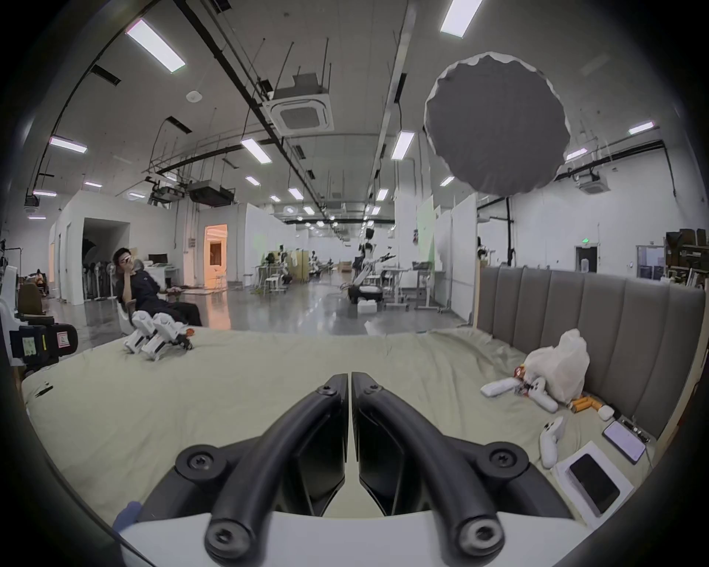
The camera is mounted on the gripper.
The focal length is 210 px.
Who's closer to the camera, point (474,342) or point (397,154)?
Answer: point (474,342)
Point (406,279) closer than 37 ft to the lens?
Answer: yes
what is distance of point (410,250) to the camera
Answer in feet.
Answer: around 19.1 ft
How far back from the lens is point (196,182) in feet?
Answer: around 16.2 ft
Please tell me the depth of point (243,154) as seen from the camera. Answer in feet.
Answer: around 17.5 ft
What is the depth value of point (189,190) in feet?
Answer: around 16.0 ft
